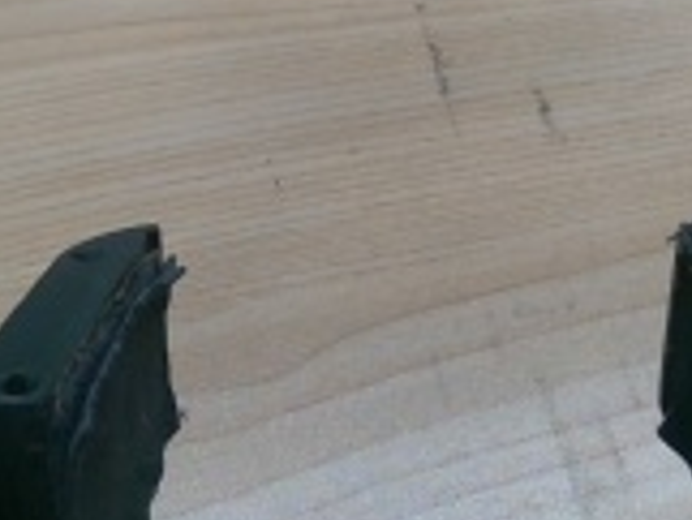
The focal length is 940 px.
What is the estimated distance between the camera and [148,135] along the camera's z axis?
21.3cm

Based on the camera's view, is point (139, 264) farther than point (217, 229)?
No

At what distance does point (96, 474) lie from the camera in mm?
78

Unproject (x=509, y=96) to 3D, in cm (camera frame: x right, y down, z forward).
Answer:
(3.8, -3.8, 21.6)

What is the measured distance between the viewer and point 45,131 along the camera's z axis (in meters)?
0.214

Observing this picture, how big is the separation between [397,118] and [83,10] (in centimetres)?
8.6

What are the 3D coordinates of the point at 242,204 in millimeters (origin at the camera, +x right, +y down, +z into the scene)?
(-23, -12, 203)

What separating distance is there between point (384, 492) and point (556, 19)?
12.4cm

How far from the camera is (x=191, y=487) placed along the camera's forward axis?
17.3cm

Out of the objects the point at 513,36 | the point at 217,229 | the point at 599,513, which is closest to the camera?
the point at 599,513

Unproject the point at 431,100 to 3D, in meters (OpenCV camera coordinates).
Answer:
(0.020, -0.037, 0.216)

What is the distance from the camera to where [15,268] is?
0.197 meters

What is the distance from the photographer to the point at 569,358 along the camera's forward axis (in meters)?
0.184

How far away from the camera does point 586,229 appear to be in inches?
7.79

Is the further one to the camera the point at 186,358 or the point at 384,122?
the point at 384,122

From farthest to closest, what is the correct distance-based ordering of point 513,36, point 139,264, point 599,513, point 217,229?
point 513,36 > point 217,229 > point 599,513 > point 139,264

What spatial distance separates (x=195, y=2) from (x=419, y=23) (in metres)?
0.057

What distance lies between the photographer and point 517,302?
190 millimetres

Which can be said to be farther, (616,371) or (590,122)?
(590,122)

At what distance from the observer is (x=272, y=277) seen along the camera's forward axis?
195 mm

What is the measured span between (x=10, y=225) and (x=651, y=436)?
0.455 feet

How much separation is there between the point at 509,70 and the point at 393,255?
0.057 m

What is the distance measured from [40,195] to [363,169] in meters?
0.072
